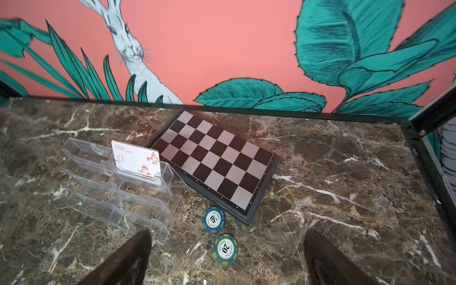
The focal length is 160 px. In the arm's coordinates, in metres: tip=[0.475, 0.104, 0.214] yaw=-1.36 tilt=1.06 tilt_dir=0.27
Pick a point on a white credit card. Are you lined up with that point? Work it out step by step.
White credit card: at (136, 159)
Where the gripper would land if lowered vertically: (236, 254)
Offset right in the picture ~ -0.146 m
Offset up in the picture ~ 0.115 m
Picture right, in the arm's axes = (cos(yaw), sin(yaw)) = (cos(-1.36), sin(-1.36)) = (0.209, -0.978)
Picture up, in the arm's axes = (-sin(yaw), cos(yaw)) = (0.978, 0.209)
Move = offset right * picture right + offset up * picture up = -0.146 * (0.209, -0.978) + 0.115 * (0.978, 0.209) = (0.082, 0.167) m
Target = tip + move = (0.475, 0.104) + (0.082, 0.167) = (0.557, 0.271) m
Length of the move = sqrt(0.082**2 + 0.167**2) = 0.186 m
Lined up (within 0.02 m)? 0.186 >= 0.02, so no
